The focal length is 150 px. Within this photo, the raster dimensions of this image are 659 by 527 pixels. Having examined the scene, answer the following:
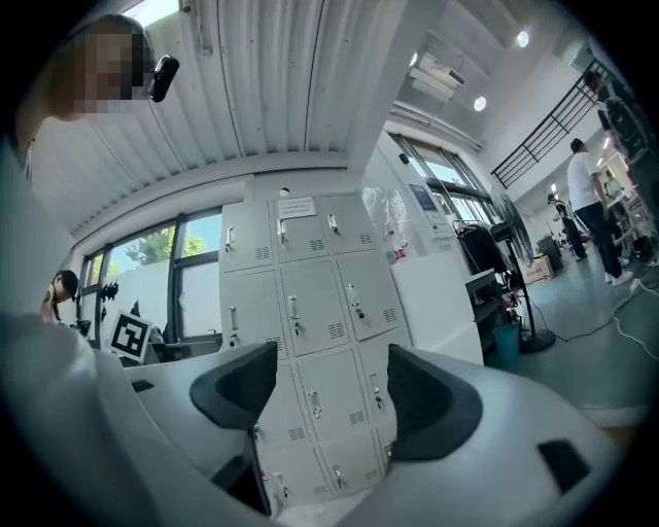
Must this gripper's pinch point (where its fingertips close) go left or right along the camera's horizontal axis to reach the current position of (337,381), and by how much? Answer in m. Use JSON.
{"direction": "right", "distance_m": 0.047}

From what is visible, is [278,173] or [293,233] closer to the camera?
[293,233]

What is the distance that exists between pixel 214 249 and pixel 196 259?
0.231 meters

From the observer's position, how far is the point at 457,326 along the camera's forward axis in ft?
2.445

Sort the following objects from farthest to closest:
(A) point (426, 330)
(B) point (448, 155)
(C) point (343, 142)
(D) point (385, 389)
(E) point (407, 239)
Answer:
(B) point (448, 155), (C) point (343, 142), (E) point (407, 239), (A) point (426, 330), (D) point (385, 389)

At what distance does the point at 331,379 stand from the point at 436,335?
0.599 meters

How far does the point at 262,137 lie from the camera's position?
1281mm

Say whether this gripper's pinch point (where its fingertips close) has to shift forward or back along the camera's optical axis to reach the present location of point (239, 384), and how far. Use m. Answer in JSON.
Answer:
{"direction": "back", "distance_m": 0.054}

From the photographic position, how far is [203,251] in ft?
4.634

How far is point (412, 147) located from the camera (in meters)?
2.949

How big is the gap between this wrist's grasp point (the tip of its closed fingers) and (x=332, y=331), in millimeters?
639

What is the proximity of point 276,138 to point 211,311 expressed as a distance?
1890mm

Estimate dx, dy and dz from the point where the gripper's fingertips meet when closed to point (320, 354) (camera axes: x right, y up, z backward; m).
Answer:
(-0.028, -0.343, -0.547)

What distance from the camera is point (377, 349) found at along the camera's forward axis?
2.287 ft

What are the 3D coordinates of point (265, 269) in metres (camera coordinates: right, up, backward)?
(-0.316, -0.008, -0.744)

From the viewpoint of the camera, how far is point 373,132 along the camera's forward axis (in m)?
1.260

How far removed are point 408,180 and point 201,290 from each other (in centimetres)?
286.9

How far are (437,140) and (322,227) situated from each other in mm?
5179

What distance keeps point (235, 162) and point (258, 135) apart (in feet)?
1.330

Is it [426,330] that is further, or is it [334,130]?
[334,130]

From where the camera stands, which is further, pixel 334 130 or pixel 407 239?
pixel 334 130

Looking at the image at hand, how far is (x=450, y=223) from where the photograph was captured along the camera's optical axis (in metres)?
1.874

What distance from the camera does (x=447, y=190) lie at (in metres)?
2.547

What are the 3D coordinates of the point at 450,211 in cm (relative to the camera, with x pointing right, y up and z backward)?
(230.2, 106.1, -240.8)

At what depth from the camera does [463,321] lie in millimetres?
764

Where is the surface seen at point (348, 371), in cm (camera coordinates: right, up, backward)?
(9.3, -48.2, -64.5)

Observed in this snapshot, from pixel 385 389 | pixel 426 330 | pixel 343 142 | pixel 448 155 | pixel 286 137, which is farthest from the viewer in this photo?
pixel 448 155
